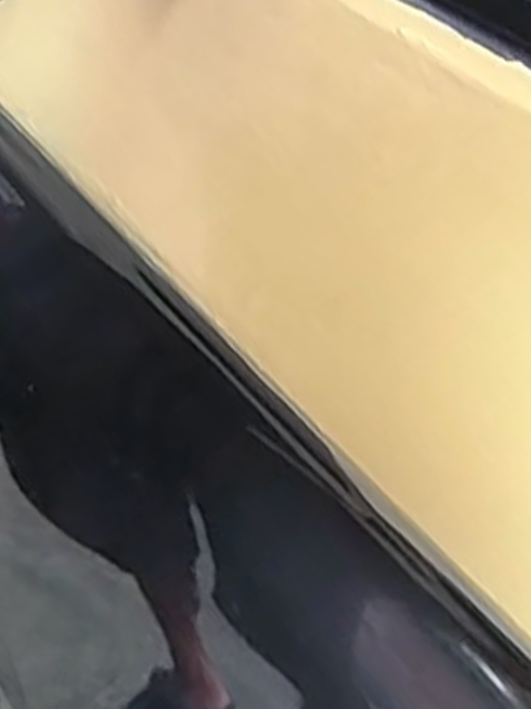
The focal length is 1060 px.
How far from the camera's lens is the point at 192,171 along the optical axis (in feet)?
1.476

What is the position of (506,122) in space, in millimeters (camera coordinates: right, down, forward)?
(80, -77, 347)

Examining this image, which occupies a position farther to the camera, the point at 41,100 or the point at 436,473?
the point at 41,100

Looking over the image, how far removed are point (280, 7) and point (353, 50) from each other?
4.6 centimetres

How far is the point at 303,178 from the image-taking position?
1.335ft

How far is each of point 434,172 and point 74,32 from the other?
23.0cm

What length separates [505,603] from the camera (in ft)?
1.186

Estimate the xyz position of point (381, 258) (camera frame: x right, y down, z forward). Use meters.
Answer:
(0.042, -0.035, 0.380)

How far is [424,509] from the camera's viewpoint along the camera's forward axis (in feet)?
1.247

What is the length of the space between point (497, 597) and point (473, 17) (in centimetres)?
19.9

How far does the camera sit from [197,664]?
78.0 centimetres

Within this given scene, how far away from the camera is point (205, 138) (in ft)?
1.460

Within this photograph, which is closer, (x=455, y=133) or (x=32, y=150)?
(x=455, y=133)

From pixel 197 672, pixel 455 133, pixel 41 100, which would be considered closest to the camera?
pixel 455 133

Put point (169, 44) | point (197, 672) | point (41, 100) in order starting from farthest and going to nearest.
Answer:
point (197, 672), point (41, 100), point (169, 44)

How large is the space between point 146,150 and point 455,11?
0.520 feet

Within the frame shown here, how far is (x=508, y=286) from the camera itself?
1.138 ft

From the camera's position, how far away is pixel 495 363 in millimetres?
352

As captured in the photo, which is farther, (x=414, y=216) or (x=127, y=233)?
(x=127, y=233)

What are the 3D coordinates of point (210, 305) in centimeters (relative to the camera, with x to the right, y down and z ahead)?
(-2.4, -2.1, 44.9)

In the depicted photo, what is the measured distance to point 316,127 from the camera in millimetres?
404

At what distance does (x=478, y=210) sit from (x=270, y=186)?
98mm

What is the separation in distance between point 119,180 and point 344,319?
148 mm
